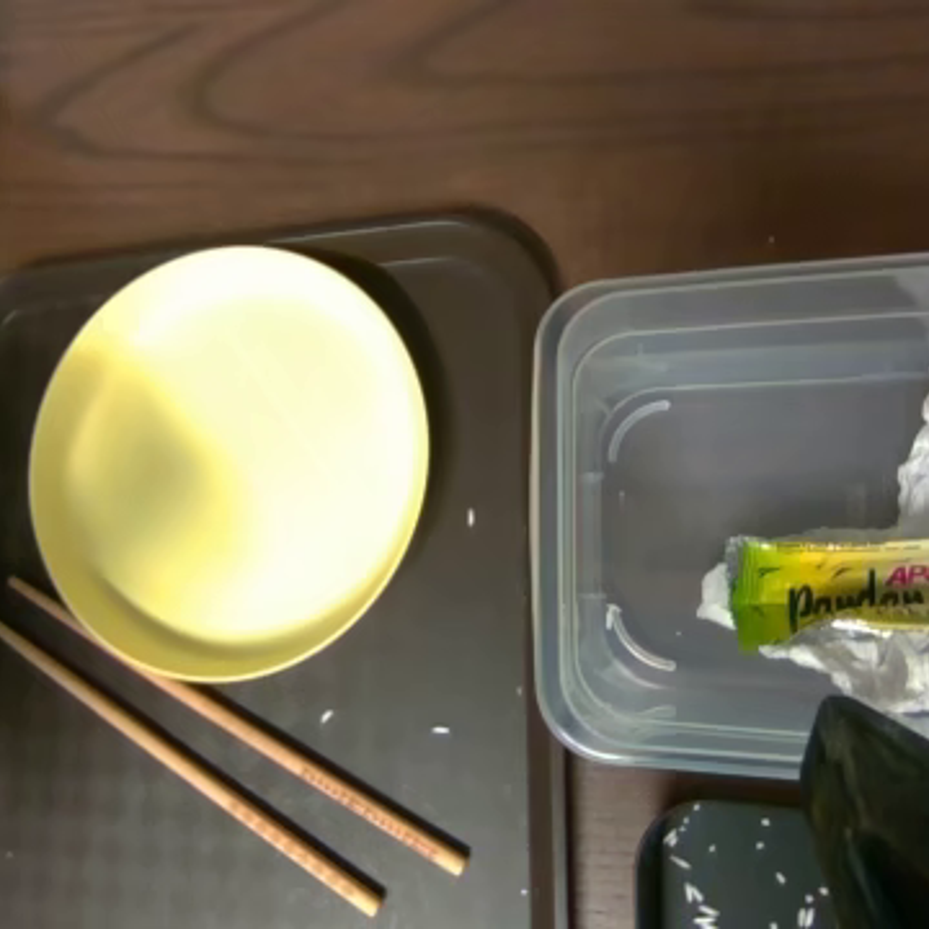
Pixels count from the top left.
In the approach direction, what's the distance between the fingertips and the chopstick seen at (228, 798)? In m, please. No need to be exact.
0.19 m

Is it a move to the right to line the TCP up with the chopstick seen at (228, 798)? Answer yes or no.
No

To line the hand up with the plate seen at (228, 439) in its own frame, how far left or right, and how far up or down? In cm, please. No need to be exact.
Left: 7 cm, then down: 8 cm

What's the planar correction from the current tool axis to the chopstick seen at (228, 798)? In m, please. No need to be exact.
Left: 0.06 m, then down: 0.20 m

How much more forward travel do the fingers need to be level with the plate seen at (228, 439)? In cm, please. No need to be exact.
27 cm

